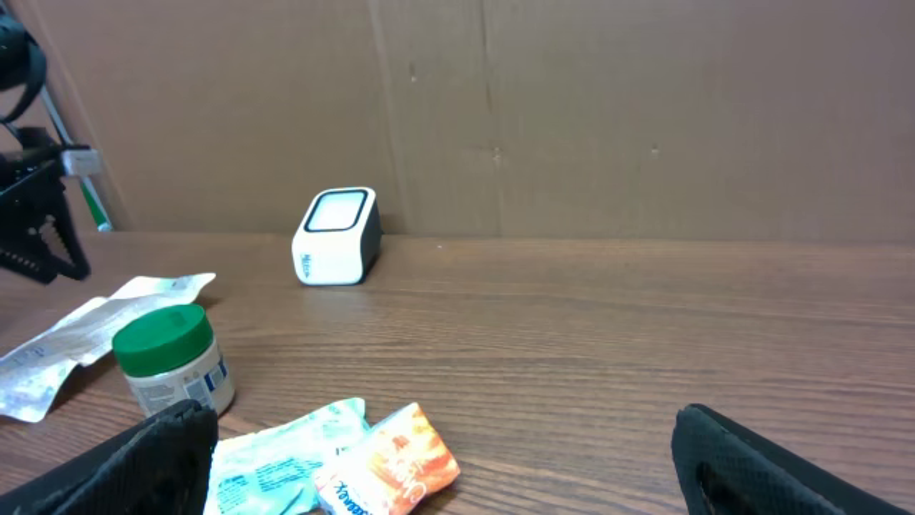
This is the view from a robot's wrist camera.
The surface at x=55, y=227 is 15.4cm above the work surface.
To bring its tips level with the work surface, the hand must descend 18.7cm.
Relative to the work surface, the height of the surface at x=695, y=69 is 20.0cm.
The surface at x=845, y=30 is 22.3cm above the work surface.
